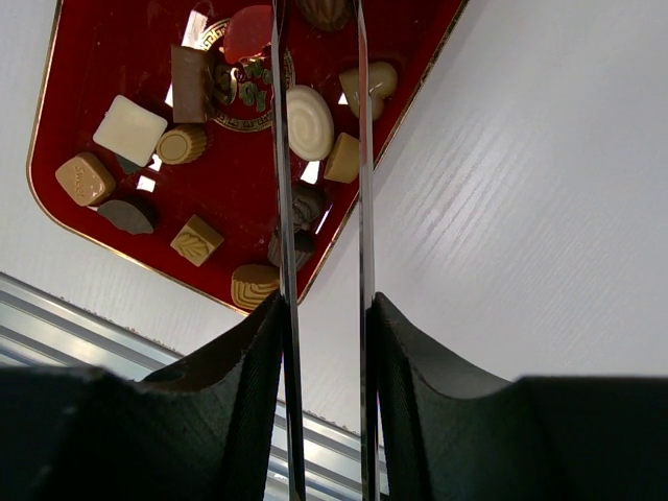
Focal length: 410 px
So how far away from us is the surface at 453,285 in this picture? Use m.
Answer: 0.248 m
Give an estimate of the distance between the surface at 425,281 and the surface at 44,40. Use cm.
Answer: 24.7 cm
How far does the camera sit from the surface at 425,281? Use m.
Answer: 0.248 m
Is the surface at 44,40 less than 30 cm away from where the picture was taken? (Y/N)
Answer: Y
